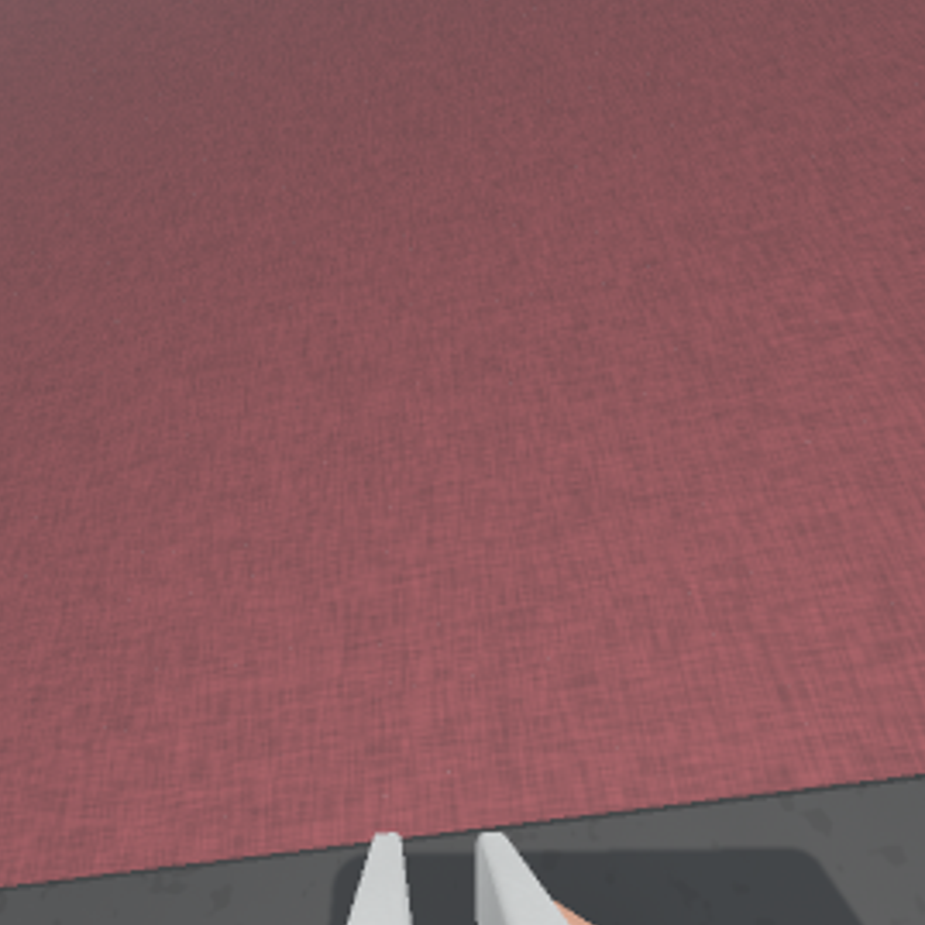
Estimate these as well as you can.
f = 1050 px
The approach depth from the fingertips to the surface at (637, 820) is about 10 cm.
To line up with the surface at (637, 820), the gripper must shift right.
